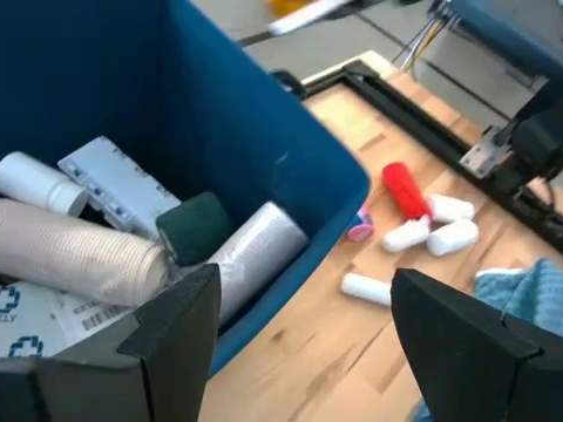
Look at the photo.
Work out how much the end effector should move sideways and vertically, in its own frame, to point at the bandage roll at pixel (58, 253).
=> left by 17.8 cm, then down by 7.4 cm
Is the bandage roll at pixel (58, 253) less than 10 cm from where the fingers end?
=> no
